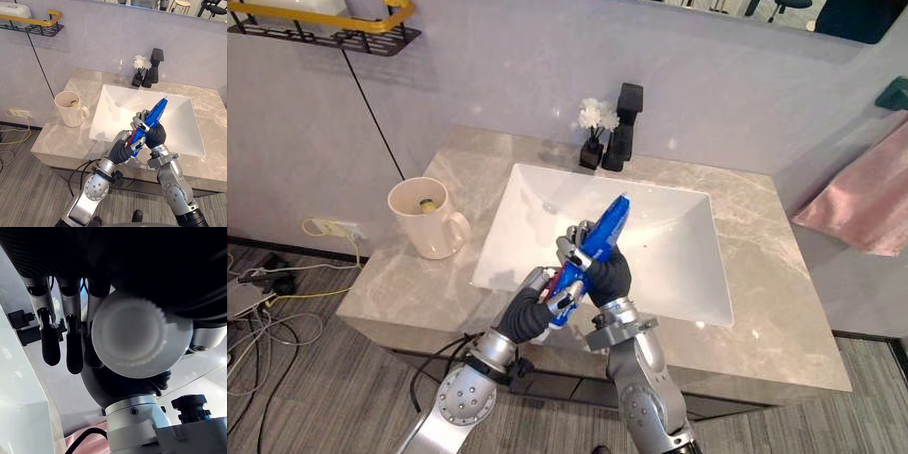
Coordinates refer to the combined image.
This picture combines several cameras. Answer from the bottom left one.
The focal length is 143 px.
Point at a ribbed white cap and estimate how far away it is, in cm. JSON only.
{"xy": [129, 333], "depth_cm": 10.3}
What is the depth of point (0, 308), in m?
0.322
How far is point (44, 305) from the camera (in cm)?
10.2
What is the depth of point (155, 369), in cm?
10.9
